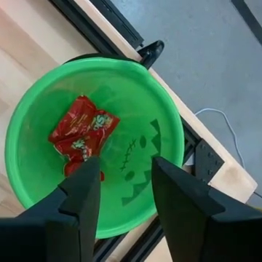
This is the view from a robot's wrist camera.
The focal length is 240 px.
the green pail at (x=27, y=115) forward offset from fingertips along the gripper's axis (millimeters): 99
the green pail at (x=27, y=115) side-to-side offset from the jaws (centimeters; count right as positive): -8
